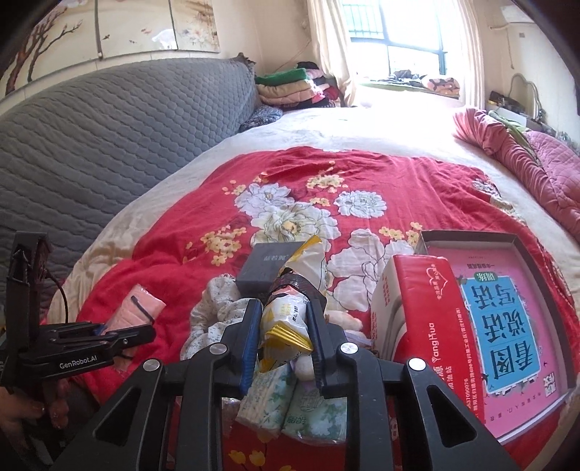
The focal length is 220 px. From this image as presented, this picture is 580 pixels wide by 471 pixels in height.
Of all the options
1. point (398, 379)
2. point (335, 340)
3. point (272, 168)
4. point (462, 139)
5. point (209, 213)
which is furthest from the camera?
point (462, 139)

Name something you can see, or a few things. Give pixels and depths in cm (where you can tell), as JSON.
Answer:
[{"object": "red tissue box", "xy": [431, 326], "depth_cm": 13.2}, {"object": "dark box", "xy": [268, 268], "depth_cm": 24.1}, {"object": "grey headboard", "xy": [91, 152]}]

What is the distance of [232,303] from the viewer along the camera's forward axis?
214mm

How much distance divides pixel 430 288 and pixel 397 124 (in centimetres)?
117.5

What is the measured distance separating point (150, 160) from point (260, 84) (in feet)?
4.602

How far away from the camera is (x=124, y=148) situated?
56.8cm

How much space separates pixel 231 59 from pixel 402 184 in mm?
1716

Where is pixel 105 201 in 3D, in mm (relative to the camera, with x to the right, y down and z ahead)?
(-562, -145, 520)

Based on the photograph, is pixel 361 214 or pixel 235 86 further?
pixel 235 86

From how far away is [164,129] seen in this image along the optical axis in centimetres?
73.4

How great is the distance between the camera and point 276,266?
0.241 meters

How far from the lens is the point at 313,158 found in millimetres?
594

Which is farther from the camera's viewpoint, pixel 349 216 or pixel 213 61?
pixel 213 61

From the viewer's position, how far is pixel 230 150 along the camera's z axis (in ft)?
2.755

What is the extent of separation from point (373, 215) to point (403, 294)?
0.254 m

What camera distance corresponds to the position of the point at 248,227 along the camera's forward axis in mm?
410

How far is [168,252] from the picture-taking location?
39.1 centimetres

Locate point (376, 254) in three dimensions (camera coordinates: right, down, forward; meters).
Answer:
(0.130, 0.009, 0.304)
